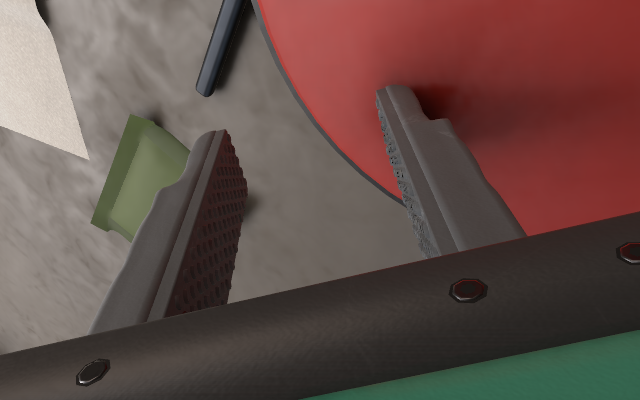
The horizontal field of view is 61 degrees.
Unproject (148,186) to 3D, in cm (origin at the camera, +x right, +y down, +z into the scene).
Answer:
(-13.9, -1.1, 44.4)

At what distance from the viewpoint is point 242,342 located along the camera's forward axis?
71 millimetres

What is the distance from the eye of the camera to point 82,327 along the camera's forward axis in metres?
0.72

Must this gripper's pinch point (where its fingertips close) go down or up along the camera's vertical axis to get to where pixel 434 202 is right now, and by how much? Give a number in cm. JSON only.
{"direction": "down", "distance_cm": 2.0}

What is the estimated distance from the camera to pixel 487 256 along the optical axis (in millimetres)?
73

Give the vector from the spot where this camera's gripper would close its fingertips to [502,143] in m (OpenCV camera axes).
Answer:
(0.060, 0.002, -0.016)

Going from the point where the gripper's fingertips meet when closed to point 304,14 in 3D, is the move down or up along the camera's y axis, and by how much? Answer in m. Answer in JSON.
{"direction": "up", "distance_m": 0.040}

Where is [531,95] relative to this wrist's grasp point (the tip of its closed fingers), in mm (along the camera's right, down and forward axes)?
(64, -10, -29)

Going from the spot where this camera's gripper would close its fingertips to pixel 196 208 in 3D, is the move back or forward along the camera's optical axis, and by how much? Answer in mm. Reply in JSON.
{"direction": "back", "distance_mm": 50}

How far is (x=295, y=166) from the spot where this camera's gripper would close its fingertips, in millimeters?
182

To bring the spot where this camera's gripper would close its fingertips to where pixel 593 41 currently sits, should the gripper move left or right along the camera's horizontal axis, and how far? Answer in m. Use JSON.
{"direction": "right", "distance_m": 0.074}

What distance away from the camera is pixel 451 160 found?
121 millimetres

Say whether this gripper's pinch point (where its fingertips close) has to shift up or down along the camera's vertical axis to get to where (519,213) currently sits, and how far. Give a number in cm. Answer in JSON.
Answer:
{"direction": "down", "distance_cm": 2.4}

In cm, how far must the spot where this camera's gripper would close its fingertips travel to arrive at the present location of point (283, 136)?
17.4

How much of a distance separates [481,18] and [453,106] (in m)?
0.03

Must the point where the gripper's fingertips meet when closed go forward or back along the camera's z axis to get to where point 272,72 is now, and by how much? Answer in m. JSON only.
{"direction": "forward", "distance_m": 0.145}

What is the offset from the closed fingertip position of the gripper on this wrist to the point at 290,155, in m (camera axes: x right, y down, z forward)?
(-0.016, -0.010, 0.178)

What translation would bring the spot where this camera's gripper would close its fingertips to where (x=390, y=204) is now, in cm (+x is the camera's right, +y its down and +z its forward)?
(4.8, 2.3, 16.2)

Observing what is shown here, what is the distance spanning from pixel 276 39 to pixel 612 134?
0.361 feet

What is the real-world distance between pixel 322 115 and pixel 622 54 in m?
0.10
